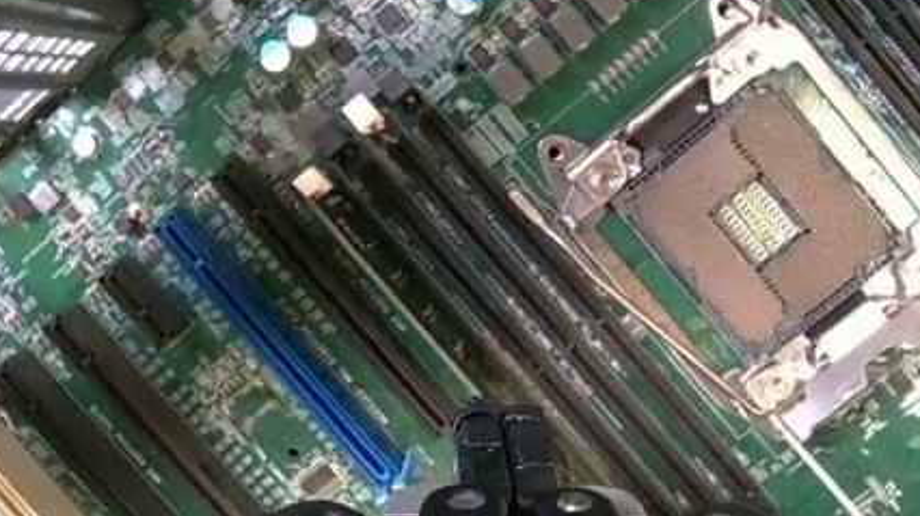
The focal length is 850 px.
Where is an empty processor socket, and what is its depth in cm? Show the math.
Pixel: (761, 219)
Edge pixels: (689, 138), (836, 305)
Span in the image = √((836 - 689)² + (305 - 138)²) = 222 px
Physical span ≈ 5.7 cm
Depth = focal length · physical span / span in the image = 850 · 5.7 / 222 = 21.8 cm
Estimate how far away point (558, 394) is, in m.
0.221
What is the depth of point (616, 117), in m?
0.218
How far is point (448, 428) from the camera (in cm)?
22.7
